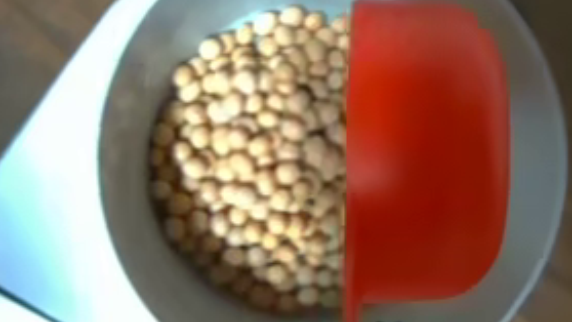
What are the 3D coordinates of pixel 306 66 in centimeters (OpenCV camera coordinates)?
(0.6, -2.7, 19.4)

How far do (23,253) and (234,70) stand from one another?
0.087 metres

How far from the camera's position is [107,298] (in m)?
0.214

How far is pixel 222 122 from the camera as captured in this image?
0.191 m

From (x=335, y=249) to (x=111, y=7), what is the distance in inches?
4.57

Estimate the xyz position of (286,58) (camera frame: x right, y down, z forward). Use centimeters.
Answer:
(0.0, -3.0, 19.3)

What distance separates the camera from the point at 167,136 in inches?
7.48

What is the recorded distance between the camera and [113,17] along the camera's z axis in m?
0.216

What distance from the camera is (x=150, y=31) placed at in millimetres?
163

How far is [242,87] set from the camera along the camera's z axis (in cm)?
19.0

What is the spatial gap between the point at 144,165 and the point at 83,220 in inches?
1.60

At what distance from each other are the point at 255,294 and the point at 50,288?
0.066 m

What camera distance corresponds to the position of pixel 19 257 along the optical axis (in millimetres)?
211

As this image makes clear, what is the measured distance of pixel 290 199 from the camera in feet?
0.633

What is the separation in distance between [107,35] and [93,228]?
60mm

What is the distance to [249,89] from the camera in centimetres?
19.0

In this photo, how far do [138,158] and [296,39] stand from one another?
56 millimetres

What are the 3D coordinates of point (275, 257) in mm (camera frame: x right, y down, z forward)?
(-2, 28, 194)
